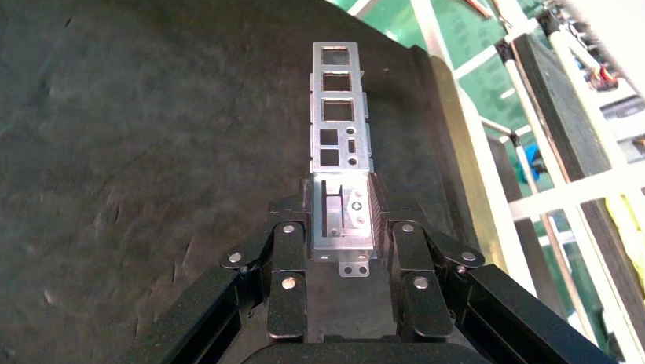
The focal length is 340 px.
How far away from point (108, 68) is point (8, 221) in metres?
0.080

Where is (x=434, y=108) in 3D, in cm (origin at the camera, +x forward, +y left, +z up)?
(35.2, -11.5, 7.6)

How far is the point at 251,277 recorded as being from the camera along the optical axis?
0.108 m

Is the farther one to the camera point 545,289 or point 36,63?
point 545,289

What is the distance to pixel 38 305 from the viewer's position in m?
0.114

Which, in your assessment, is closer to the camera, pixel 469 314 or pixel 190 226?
pixel 469 314

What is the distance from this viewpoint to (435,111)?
0.350m

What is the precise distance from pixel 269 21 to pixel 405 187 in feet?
0.541

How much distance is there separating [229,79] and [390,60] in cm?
19.3

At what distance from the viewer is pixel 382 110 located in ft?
0.986

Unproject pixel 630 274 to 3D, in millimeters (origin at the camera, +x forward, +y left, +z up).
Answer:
(710, -644, -193)

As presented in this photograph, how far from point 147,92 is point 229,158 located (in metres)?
0.051

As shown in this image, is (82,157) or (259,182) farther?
(259,182)

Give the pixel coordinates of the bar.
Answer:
(338,125)

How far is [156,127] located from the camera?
0.165 metres

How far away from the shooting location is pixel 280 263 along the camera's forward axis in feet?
0.341

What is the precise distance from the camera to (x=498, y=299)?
9.1 centimetres

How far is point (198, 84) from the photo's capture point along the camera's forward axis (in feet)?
0.620
